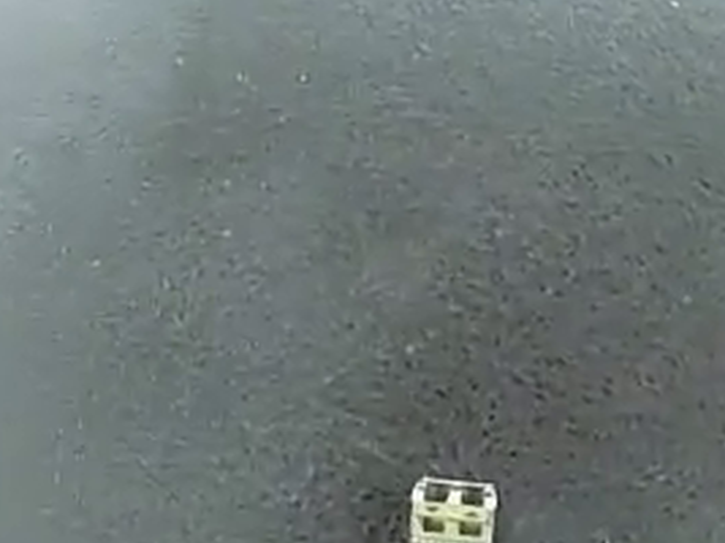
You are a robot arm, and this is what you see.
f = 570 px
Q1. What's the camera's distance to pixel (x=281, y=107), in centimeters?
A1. 12.3 cm

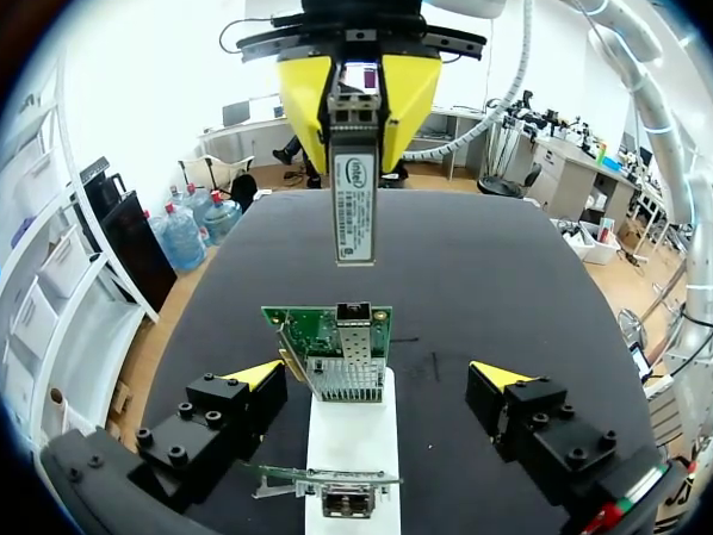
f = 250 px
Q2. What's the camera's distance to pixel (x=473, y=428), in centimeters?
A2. 18.4 cm

